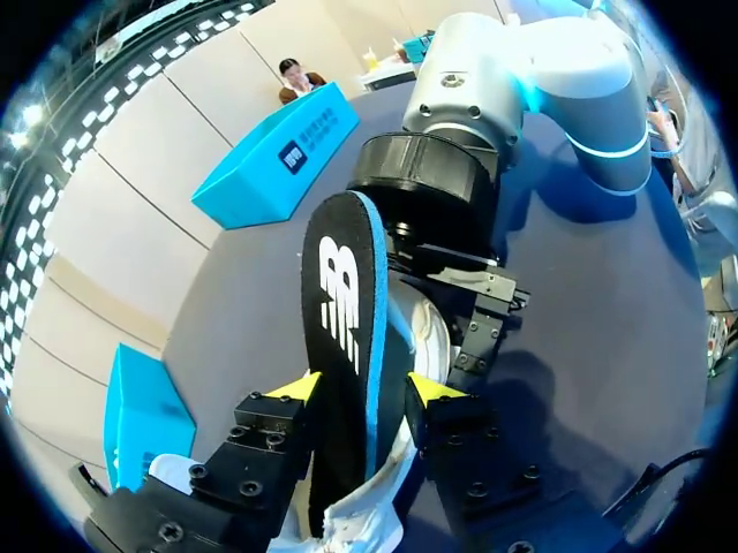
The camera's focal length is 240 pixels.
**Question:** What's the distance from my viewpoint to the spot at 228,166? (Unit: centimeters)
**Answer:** 54.8 cm

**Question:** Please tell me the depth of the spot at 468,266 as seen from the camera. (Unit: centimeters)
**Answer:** 13.2 cm

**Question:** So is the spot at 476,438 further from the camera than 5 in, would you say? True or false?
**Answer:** False

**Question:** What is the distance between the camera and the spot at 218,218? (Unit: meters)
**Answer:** 0.518 m

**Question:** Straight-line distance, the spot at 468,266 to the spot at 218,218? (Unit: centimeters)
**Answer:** 60.0 cm

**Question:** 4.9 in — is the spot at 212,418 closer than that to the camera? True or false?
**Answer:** False

